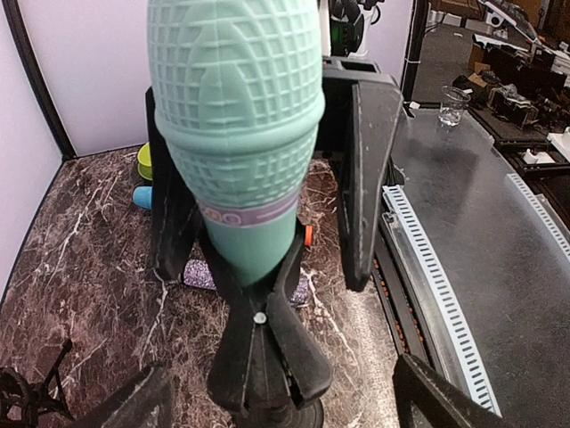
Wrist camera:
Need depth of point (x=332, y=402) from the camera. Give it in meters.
~0.335 m

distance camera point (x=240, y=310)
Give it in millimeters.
~107 mm

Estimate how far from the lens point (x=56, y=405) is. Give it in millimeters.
~279 mm

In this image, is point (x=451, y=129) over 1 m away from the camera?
no

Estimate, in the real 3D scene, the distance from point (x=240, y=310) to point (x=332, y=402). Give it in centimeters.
~31.6 cm

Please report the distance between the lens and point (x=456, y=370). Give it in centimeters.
~34.1 cm

